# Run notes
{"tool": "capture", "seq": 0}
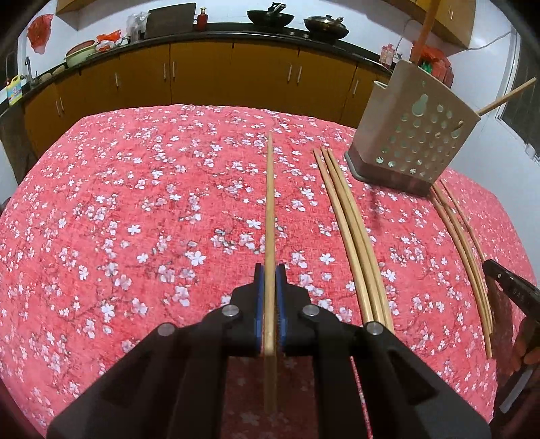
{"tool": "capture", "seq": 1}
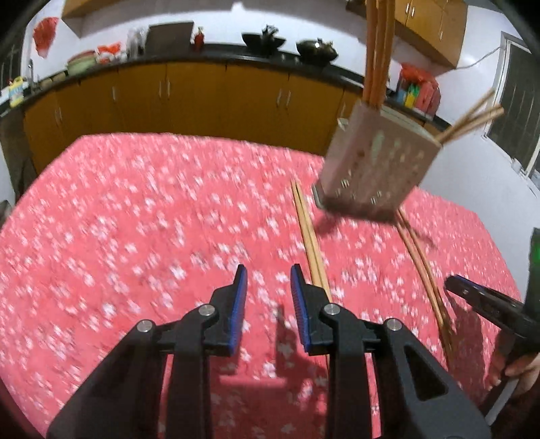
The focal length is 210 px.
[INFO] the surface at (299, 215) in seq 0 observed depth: 17 cm
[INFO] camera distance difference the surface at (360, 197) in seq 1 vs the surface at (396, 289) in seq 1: 6 cm
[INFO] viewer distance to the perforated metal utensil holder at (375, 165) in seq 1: 22 cm
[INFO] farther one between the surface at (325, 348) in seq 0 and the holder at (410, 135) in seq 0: the holder at (410, 135) in seq 0
